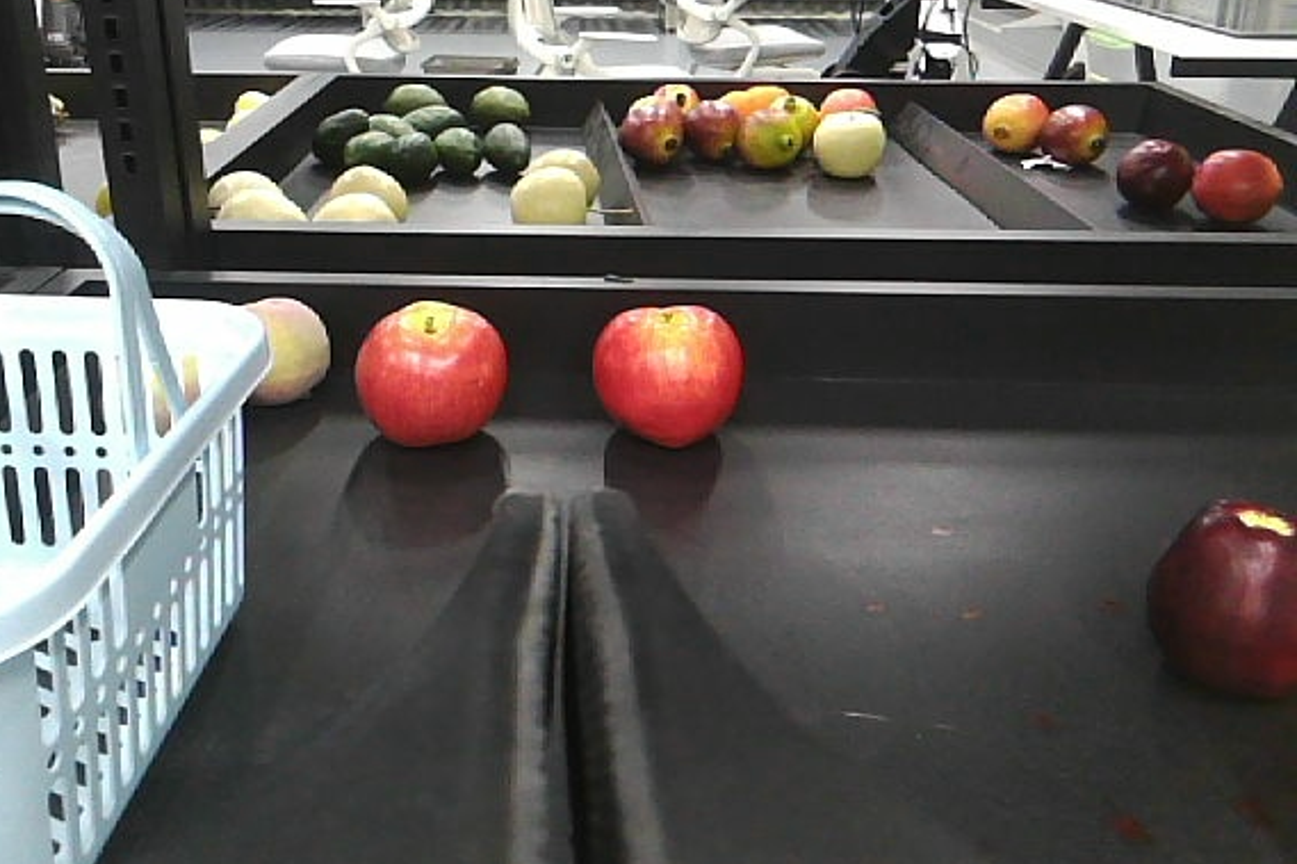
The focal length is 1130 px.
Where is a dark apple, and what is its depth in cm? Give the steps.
Pixel: (1227, 596)
Edges: (1221, 500), (1221, 694)
Size in pixels = 694 - 500 = 194 px
True size ~ 8.4 cm
Distance = focal length * true size / size in pixels = 1130 * 8.4 / 194 = 48.9 cm
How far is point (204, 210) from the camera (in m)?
0.913
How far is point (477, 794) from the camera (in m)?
0.065
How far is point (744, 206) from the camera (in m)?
1.229
